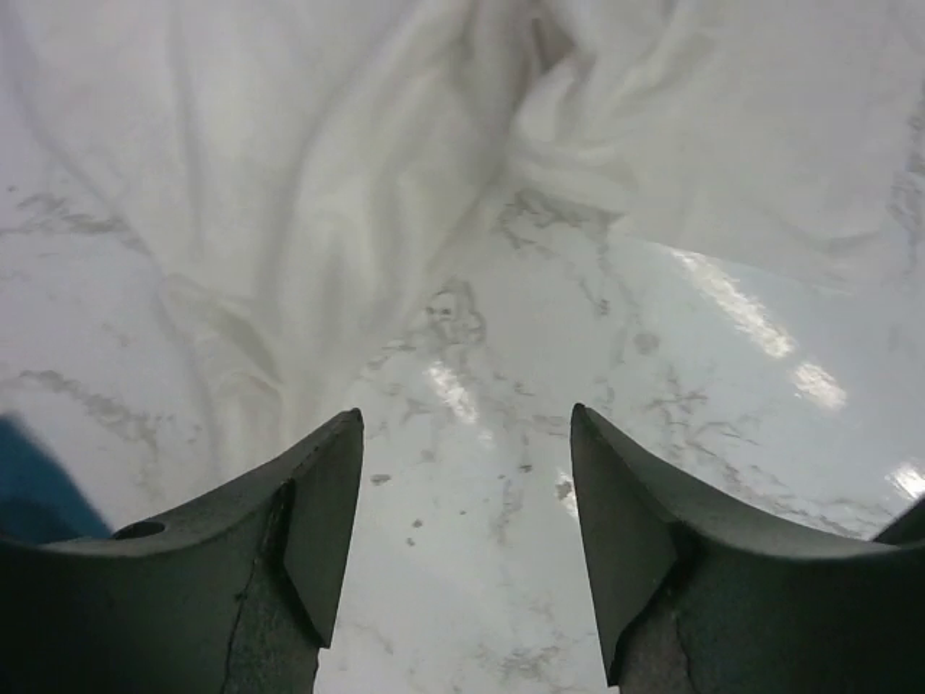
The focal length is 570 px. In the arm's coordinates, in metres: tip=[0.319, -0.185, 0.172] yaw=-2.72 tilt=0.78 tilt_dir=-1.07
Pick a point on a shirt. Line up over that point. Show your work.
Shirt: at (362, 188)
Going straight down, the gripper lands at: (492, 352)
Gap right in the picture: about -0.069 m
Gap up in the picture: about 0.088 m
Picture right, in the arm's axes = (cos(yaw), sin(yaw)) = (cos(-2.72), sin(-2.72)) = (-0.912, -0.409)
Picture up, in the arm's axes = (-sin(yaw), cos(yaw)) = (0.409, -0.912)
Move = gap right * picture right + gap up * picture up = -0.069 * (-0.912, -0.409) + 0.088 * (0.409, -0.912) = (0.099, -0.052) m
Goal = tip + move = (0.319, -0.185) + (0.099, -0.052) = (0.418, -0.237) m
Length of the move = sqrt(0.099^2 + (-0.052)^2) = 0.112 m
Lined up already (within 0.02 m)? 0.112 >= 0.02, so no
